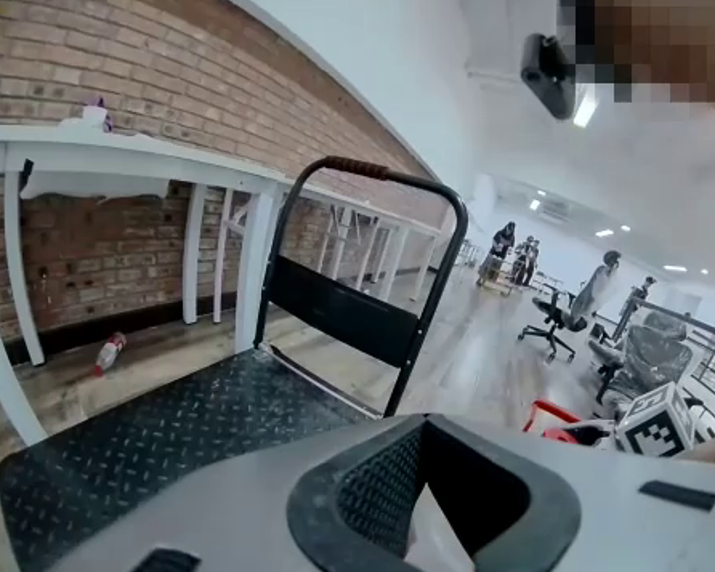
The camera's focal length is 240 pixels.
Input: Does the camera see pixel <563, 225> from a shorter distance than pixel <637, 402>?
Output: nope
Input: Does the camera see pixel <587, 313> from a shorter distance than pixel <289, 212>?
Output: nope
Input: Does the camera see pixel <544, 136> from a shorter distance than pixel <262, 354>?
Output: nope
Input: Please report the distance between the lens and pixel <561, 132>. I need it in feet.
Output: about 8.9 ft
Input: Pixel <289, 212> from pixel <563, 225>, distance, in feet?
Output: about 17.4 ft
